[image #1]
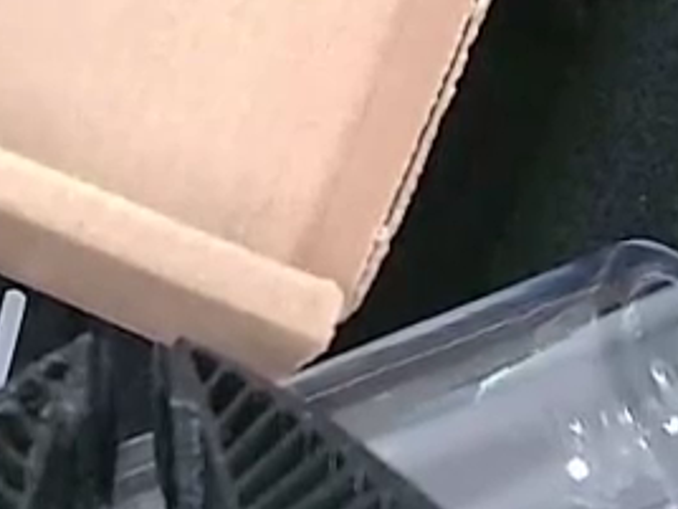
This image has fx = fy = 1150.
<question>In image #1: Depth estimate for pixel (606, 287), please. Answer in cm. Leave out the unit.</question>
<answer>18.0</answer>
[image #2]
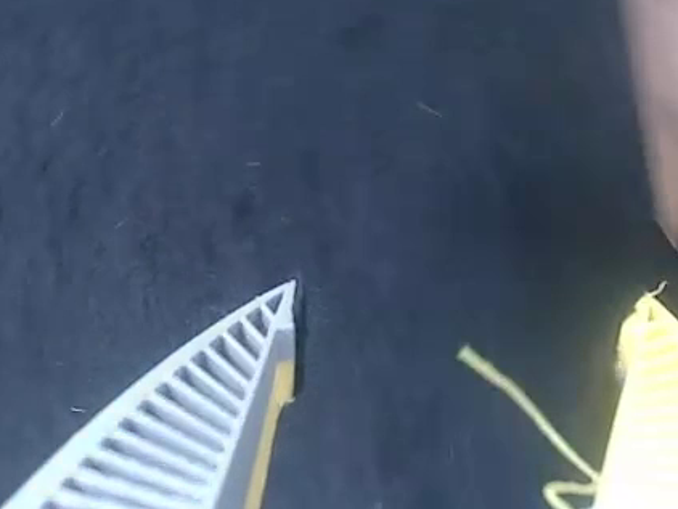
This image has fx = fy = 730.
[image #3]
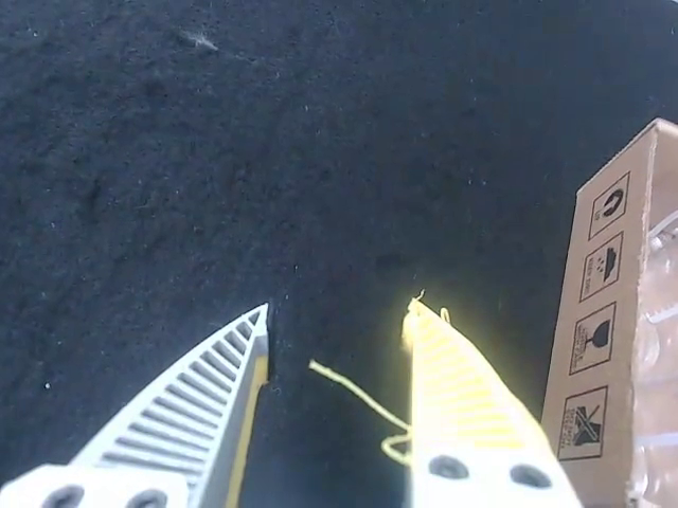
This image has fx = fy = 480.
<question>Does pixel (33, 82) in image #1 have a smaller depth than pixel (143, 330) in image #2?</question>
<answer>yes</answer>
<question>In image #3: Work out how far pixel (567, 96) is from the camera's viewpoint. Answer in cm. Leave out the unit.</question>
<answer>27.4</answer>
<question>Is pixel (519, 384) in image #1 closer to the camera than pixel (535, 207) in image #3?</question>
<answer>yes</answer>
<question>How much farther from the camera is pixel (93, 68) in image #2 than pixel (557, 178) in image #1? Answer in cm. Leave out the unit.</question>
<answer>3.3</answer>
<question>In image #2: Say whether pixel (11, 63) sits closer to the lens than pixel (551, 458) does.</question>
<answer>no</answer>
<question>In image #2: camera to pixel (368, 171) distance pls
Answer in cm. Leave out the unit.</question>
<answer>20.2</answer>
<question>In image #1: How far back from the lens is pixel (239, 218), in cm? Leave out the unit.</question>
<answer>17.7</answer>
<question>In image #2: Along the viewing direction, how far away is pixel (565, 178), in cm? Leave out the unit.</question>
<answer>19.0</answer>
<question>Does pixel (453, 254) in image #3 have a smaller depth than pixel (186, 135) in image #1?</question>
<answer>no</answer>
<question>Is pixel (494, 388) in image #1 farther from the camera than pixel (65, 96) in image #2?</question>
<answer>no</answer>
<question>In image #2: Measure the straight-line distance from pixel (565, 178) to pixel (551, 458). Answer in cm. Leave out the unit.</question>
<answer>7.1</answer>
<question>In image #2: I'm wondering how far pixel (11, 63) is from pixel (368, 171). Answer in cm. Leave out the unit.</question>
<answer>11.9</answer>
